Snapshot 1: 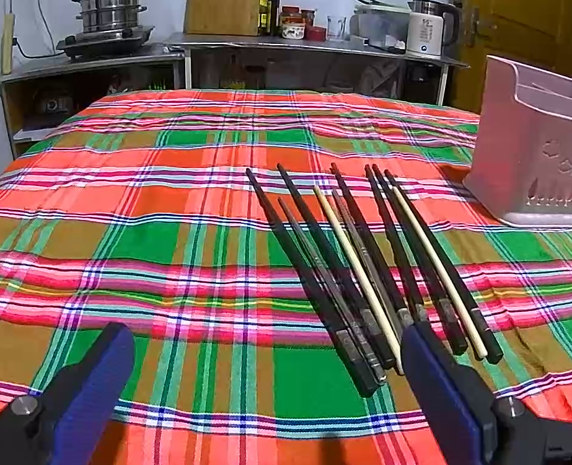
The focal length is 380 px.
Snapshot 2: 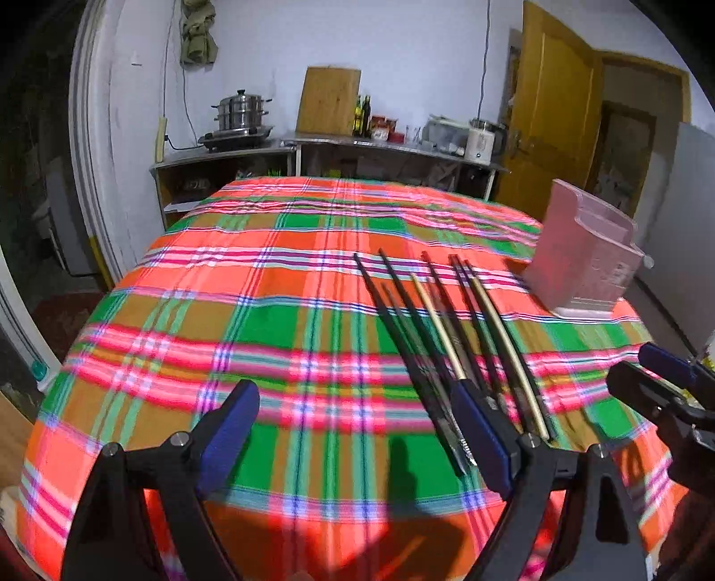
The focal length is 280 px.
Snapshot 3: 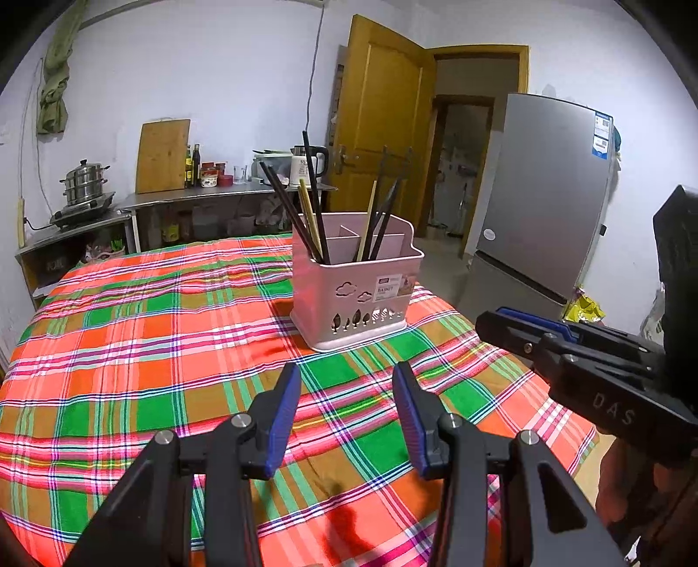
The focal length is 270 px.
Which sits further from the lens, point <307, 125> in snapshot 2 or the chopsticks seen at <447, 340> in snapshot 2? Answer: point <307, 125> in snapshot 2
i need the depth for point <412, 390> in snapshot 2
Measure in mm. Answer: around 177mm
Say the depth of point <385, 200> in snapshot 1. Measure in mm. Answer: around 326mm
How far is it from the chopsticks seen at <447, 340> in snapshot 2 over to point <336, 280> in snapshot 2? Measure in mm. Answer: around 113mm
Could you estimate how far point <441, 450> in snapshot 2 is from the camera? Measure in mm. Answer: around 144mm
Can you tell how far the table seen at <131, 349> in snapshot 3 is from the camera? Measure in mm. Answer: around 247mm
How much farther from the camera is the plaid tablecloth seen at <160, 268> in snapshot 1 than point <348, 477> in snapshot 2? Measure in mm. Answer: 104mm
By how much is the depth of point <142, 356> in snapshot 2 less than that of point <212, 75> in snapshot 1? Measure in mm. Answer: 1314mm
